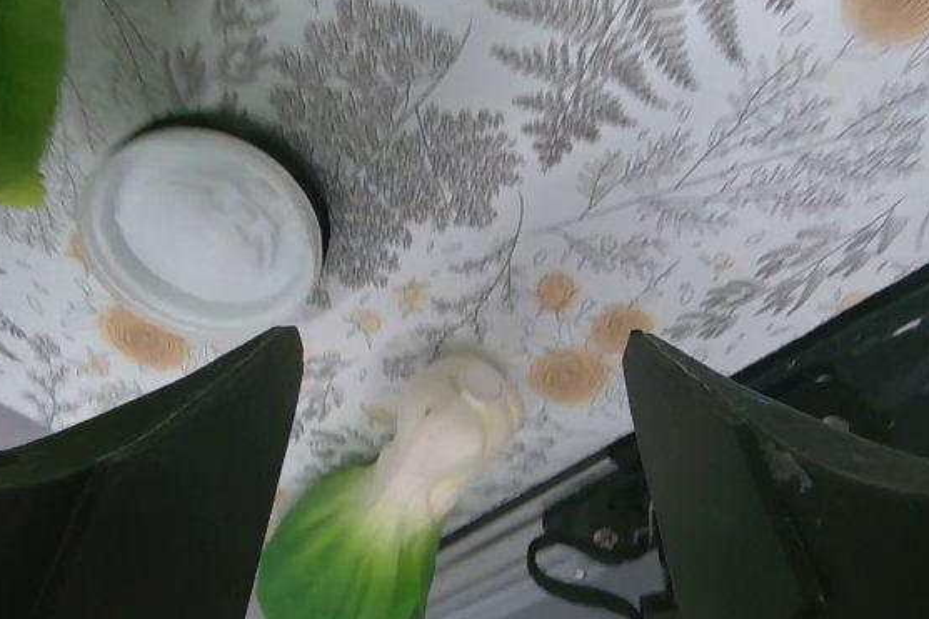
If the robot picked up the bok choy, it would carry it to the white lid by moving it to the left in the frame.
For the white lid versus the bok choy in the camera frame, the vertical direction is up.
